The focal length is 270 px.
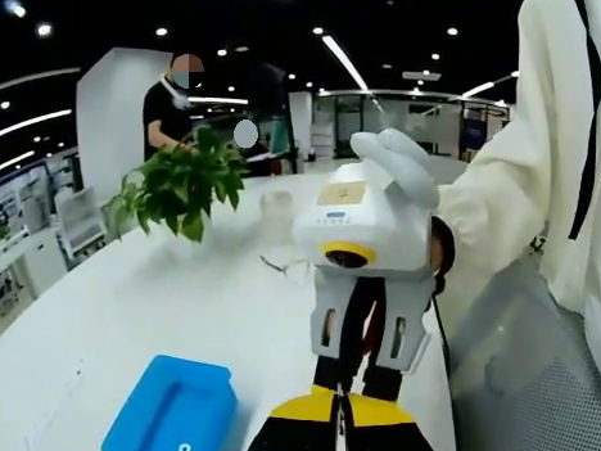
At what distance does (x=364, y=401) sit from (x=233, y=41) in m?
4.493

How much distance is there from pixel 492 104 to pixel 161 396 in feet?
21.021

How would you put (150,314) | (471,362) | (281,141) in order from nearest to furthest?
1. (471,362)
2. (150,314)
3. (281,141)

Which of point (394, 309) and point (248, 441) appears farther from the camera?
point (248, 441)

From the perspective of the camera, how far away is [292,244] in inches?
26.75

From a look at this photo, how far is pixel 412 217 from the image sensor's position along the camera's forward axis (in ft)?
0.404

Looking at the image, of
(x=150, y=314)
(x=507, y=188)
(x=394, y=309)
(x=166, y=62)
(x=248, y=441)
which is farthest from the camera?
(x=166, y=62)

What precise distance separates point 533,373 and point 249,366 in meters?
0.351

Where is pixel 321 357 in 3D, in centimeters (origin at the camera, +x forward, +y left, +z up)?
(16.0, -1.2, -8.5)

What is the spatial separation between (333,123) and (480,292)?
5.688 metres

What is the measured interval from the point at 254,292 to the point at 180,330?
6.25 inches

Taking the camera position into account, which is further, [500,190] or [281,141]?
[281,141]

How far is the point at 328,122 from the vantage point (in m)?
5.524

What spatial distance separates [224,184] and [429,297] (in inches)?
22.16

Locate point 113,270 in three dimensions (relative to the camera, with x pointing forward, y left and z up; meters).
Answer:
(0.665, 0.566, -0.109)

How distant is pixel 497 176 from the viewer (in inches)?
7.94

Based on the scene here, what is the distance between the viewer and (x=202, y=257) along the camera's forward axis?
669 millimetres

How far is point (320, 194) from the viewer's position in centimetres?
13.5

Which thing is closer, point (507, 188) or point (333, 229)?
point (333, 229)

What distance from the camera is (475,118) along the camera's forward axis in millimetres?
4496

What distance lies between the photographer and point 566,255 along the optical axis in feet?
0.542

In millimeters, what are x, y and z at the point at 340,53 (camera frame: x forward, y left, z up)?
(3923, -547, 2957)

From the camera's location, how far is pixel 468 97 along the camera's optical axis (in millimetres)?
4459
